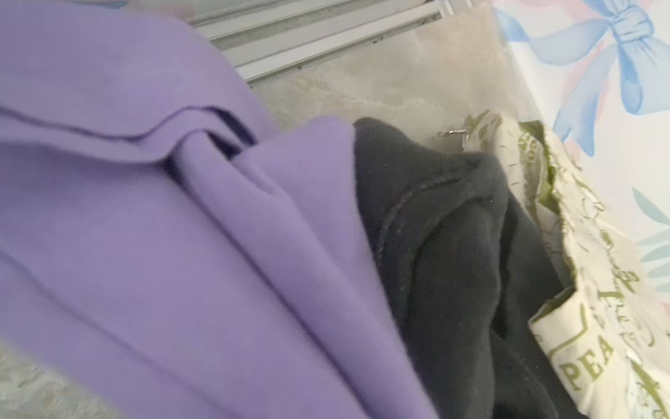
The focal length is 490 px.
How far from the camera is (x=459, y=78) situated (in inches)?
15.29

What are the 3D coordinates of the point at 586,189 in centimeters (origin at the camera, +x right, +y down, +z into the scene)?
(19.0, -1.4, 34.1)

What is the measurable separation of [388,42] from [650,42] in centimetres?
21.5

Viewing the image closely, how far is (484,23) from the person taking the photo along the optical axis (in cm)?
41.3

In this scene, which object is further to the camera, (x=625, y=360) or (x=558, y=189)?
(x=558, y=189)

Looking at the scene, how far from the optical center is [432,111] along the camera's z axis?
14.49 inches

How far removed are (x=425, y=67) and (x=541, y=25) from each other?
140 millimetres

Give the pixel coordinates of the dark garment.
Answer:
(489, 319)

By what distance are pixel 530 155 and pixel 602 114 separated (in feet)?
0.456

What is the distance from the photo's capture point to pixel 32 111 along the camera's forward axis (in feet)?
0.300

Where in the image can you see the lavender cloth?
(110,235)

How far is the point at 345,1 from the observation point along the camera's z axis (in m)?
0.395

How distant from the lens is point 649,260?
1.420 ft

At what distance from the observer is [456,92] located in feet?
1.257

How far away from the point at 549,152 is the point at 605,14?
0.141 m

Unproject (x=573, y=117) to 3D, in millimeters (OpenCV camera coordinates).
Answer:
(229, -82, 432)

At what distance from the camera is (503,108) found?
40.8cm
